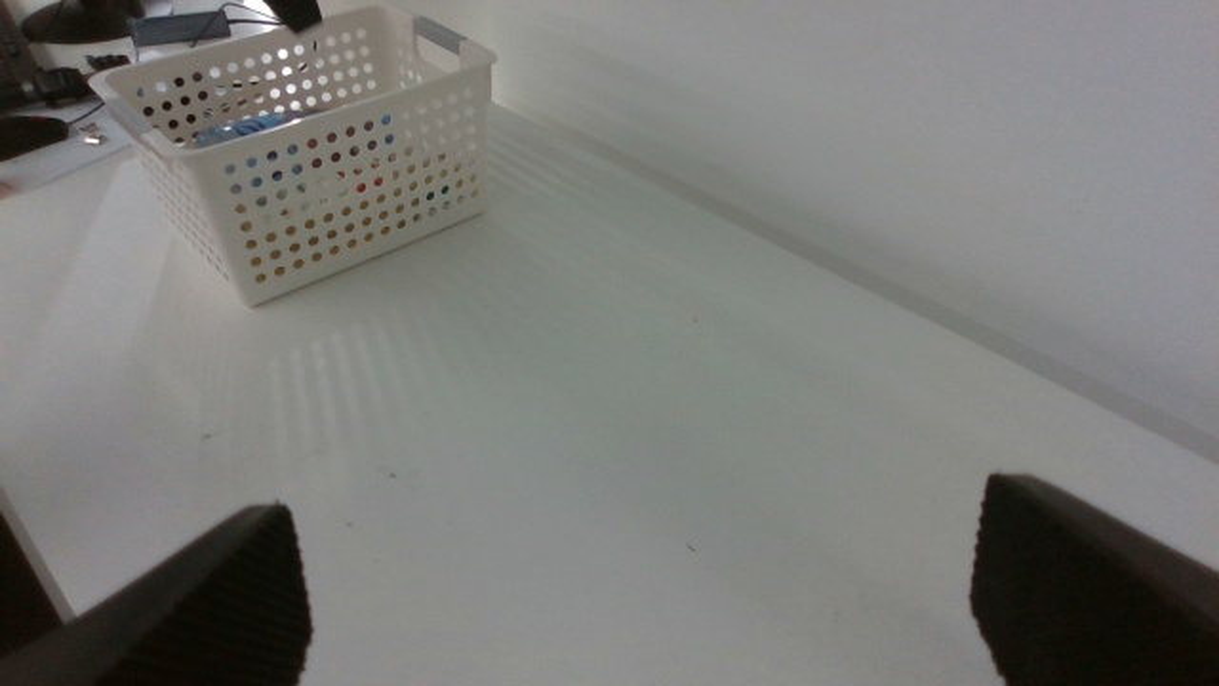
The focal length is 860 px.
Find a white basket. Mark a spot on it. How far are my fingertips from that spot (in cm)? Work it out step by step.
Where the fingertips would meet: pixel (656, 571), depth ≈ 11.9 cm
White basket: pixel (307, 197), depth ≈ 65.1 cm
Ahead = object depth − fingertip depth = 65.1 − 11.9 = 53.2 cm
Right of the fingertips ≈ -23.3 cm
Down from the fingertips ≈ -14.0 cm
Total distance = √(ahead² + right² + down²) = √(53.2² + (-23.3)² + (-14.0)²) = 59.7 cm
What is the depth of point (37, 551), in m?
0.505
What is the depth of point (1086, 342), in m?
0.655
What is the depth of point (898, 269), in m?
0.750
